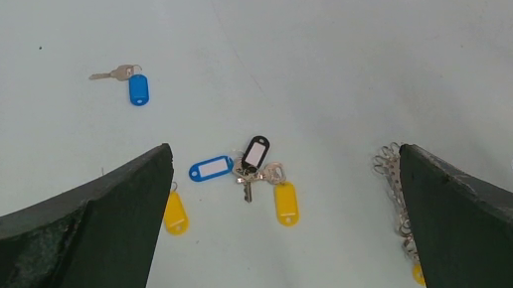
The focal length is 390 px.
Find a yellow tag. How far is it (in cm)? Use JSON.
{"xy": [286, 204], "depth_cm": 40.2}
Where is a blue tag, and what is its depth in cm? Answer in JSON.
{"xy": [138, 82], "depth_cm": 47.4}
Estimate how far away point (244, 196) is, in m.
0.41
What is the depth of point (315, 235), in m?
0.39
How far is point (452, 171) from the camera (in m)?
0.12
